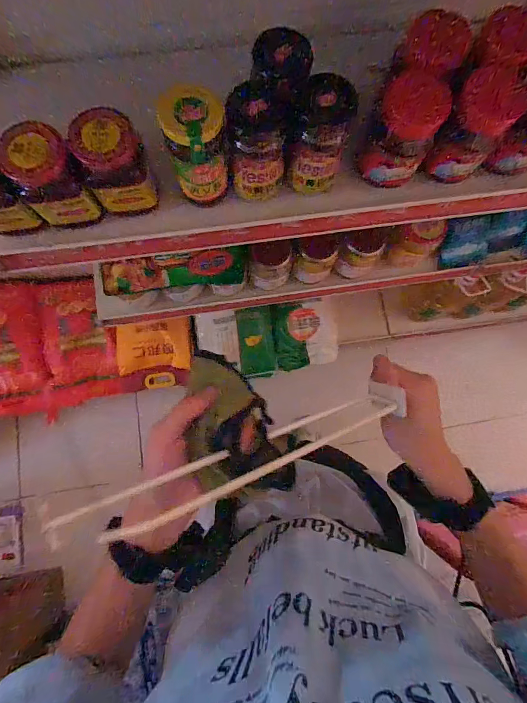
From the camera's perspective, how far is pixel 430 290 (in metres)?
1.263

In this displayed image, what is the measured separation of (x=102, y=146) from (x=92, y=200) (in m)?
0.069

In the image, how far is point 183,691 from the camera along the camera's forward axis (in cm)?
25.4

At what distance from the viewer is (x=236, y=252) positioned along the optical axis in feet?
2.077

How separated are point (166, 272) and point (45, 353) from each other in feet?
2.665

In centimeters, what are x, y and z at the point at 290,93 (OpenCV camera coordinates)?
(3.0, -28.7, 37.8)

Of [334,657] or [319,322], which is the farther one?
[319,322]

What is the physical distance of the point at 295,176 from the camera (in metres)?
0.441

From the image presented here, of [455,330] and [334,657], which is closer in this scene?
[334,657]

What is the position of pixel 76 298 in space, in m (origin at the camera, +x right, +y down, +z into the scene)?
(-0.648, -0.185, 1.178)

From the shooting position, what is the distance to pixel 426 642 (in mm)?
261

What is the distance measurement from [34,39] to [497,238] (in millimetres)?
950

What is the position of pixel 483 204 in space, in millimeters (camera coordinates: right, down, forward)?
(335, -224, 518)

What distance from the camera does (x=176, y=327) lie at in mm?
1183

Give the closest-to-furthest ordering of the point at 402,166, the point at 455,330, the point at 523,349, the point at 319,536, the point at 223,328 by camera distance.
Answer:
the point at 319,536 → the point at 402,166 → the point at 223,328 → the point at 455,330 → the point at 523,349

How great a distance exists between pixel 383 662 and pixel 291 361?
1025 mm

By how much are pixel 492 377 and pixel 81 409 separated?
1771mm

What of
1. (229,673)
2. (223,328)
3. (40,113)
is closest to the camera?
(229,673)

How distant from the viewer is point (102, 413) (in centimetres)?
130.1

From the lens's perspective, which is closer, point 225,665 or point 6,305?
point 225,665

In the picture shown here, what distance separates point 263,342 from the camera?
1.197 metres

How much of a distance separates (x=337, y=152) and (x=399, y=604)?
490mm

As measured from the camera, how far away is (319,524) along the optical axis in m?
0.351
